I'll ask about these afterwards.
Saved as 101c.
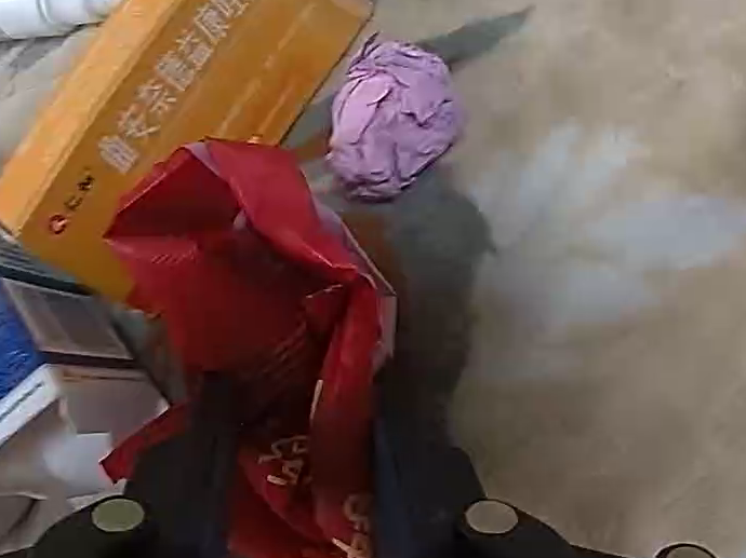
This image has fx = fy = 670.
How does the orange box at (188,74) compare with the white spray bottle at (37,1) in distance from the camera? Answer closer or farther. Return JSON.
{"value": "closer"}

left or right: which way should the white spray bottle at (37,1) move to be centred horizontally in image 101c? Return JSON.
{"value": "right"}

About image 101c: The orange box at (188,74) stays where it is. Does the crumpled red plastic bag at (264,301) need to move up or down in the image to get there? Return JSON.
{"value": "up"}

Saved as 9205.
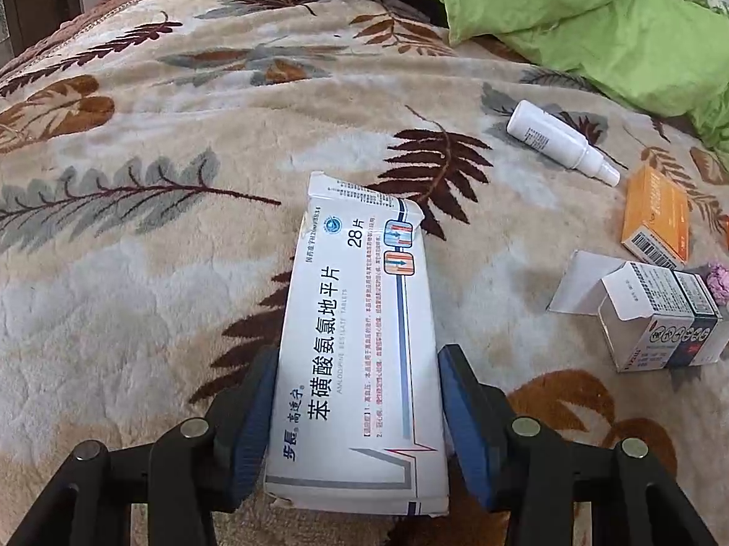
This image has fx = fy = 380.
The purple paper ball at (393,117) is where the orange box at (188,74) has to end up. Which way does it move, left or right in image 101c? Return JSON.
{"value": "right"}

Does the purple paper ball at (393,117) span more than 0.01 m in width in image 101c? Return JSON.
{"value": true}

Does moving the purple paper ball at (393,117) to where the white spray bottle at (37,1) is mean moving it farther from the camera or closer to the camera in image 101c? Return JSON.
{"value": "farther"}

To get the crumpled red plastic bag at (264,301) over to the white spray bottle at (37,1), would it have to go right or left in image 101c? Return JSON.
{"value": "left"}

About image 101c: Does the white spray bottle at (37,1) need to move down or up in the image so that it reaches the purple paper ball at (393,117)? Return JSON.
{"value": "down"}

